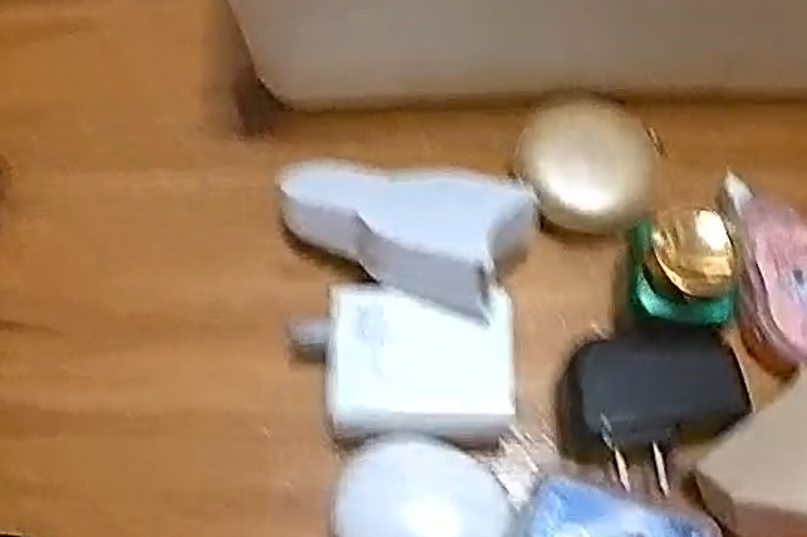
If the white charger and the black plug are sorted by x with reverse=True, which ends up last, the white charger or the black plug? Answer in JSON. Answer: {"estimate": "the white charger"}
If the black plug were nudged away from the picture's centre line, which way would it travel, right or left? Answer in JSON. Answer: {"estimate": "right"}
If the gold disc and the white charger were accidentally swapped, on which side of the gold disc would the white charger then be, left or right? Answer in JSON. Answer: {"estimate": "right"}
If we cropped this photo down to only its right half, would the gold disc still be in it? Answer in JSON. Answer: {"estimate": "yes"}
